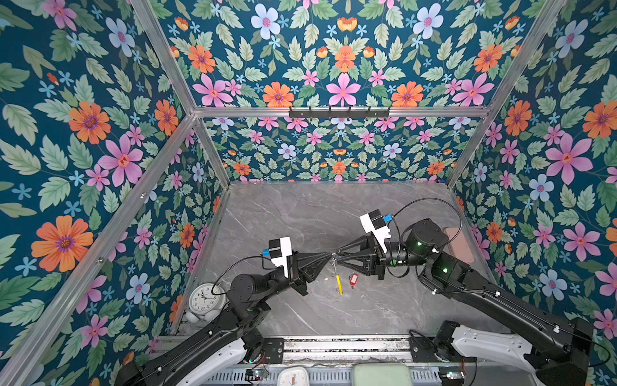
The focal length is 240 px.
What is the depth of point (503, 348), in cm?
52.3
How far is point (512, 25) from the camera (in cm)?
74.4
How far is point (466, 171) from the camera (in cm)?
114.9
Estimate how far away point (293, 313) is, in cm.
83.7
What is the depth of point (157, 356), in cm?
45.5
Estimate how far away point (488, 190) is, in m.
0.997
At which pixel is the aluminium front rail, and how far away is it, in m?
(363, 349), 0.768 m
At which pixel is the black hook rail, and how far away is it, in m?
(329, 113), 0.934 m
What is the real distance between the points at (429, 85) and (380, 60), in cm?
21.7
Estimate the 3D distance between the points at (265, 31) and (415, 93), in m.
0.571
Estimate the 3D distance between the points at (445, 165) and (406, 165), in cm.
19.9
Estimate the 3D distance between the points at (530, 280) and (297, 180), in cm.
103.7
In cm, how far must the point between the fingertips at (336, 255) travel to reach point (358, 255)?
5.5
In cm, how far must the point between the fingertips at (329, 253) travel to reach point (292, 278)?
10.1
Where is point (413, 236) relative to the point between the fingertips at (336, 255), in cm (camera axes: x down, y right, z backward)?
-5.4, 15.3, 6.7
